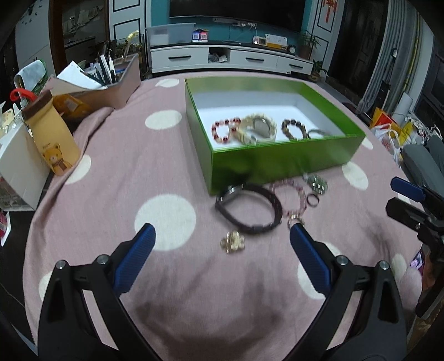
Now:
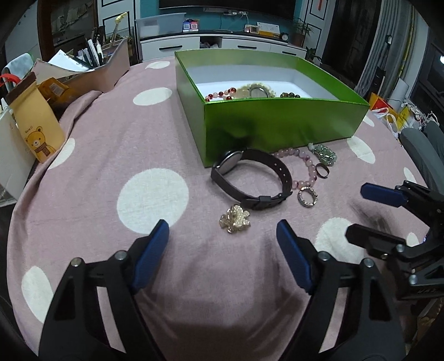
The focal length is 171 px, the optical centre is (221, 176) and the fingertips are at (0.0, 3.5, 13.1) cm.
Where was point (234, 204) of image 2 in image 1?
[233, 230]
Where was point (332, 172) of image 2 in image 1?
[322, 201]
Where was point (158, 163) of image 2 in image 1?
[169, 189]
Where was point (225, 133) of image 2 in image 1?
[229, 170]
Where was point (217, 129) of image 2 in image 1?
[222, 168]
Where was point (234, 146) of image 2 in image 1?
[236, 180]
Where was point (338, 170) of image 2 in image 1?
[329, 198]
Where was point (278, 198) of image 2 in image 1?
[269, 227]
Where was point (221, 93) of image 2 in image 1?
[226, 121]
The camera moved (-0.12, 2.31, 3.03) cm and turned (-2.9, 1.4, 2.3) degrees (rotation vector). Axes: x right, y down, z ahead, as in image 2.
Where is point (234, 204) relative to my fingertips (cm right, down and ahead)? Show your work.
In image 1: (233, 230)
Lens distortion: too large to triangulate
Estimated depth ~ 13.6 cm
Right of the camera = (x - centre x) * depth / focal length = (234 - 221) * 13.6 / 171 = 1.0 cm
Down from the camera = (y - centre y) * depth / focal length = (204 - 176) * 13.6 / 171 = 2.2 cm
From the fingertips = (right, down, depth) - fingertips = (1.0, 2.2, 13.6) - (0.0, 3.5, 13.1) = (1.0, -1.3, 0.5) cm
If I closed now, would that point be between the fingertips? maybe
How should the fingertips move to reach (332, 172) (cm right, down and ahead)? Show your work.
In image 1: (322, 201)
Lens distortion: too large to triangulate
Estimated depth ~ 18.4 cm
Right of the camera ~ 14.1 cm
Down from the camera ~ -0.4 cm
From the fingertips = (right, down, depth) - fingertips = (14.1, -0.4, 18.4) - (0.0, 3.5, 13.1) = (14.1, -3.9, 5.3) cm
If I closed now, would that point be between the fingertips? no
